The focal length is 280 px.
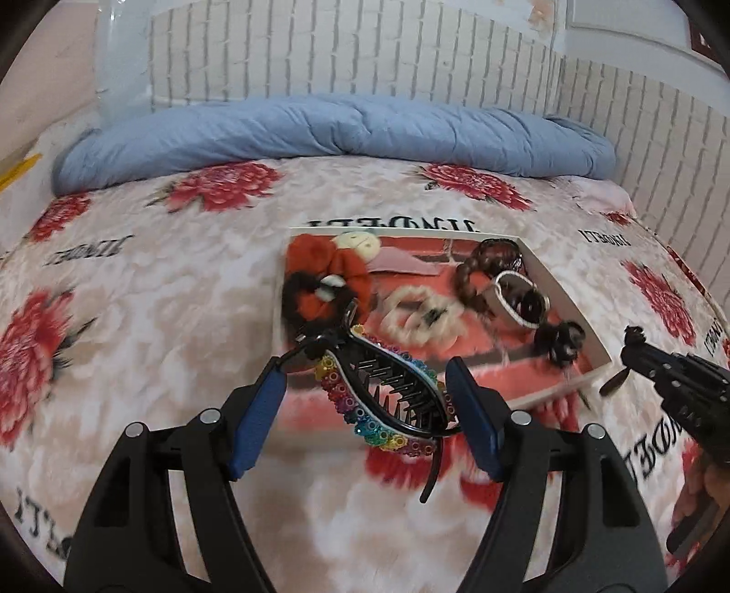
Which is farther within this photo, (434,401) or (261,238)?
(261,238)

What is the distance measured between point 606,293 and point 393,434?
46.4 cm

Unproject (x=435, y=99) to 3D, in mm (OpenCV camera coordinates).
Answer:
(290, -791, 949)

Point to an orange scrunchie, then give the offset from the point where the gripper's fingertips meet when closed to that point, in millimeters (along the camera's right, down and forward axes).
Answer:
(338,265), offset (-24, -58, 126)

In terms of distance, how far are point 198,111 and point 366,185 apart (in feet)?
1.88

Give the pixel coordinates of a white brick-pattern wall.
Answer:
[347,50]

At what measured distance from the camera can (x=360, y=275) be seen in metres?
0.27

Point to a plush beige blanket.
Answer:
[183, 297]

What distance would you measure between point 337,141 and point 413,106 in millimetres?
286

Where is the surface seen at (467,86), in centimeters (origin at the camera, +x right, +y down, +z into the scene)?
(43.6, -87.0, 91.2)

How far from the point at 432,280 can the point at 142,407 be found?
0.33 meters

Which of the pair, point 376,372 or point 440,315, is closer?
point 376,372

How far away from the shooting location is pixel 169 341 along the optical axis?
0.22 meters

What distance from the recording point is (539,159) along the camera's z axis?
697 mm

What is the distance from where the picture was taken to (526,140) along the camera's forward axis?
68.9cm

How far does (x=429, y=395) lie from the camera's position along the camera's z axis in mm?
108

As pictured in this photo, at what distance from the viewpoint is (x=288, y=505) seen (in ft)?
0.46

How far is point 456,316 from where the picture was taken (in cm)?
26.1

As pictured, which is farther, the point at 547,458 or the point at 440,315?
the point at 440,315

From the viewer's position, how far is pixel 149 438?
58 millimetres
